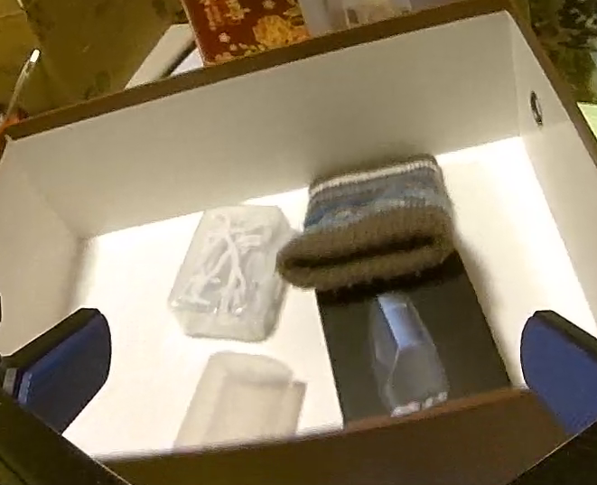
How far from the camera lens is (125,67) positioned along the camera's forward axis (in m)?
1.294

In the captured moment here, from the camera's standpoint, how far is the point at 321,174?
462 millimetres

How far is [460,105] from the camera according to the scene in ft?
1.384

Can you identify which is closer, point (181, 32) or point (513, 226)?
point (513, 226)

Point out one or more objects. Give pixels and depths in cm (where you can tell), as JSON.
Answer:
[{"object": "black flat box", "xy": [409, 344], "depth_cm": 32.0}, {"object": "small frosted clear container", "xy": [242, 403]}, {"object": "striped knit sleeve", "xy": [373, 236], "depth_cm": 33.2}]

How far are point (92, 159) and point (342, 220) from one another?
0.192 metres

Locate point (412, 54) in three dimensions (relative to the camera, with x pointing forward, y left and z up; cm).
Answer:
(39.2, -6.9, 11.2)

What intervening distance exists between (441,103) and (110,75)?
3.227 ft

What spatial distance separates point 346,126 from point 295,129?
0.107 ft

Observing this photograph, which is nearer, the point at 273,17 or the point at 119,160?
the point at 119,160

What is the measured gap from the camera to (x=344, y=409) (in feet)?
1.012

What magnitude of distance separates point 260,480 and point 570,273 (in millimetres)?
219

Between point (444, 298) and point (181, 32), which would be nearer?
point (444, 298)

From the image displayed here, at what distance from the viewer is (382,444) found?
0.230 metres

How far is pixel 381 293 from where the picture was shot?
0.343 metres

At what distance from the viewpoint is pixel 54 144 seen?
0.433m

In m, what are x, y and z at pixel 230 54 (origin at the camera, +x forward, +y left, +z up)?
(0.574, 0.060, 0.163)

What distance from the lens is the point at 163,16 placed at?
1.399 metres
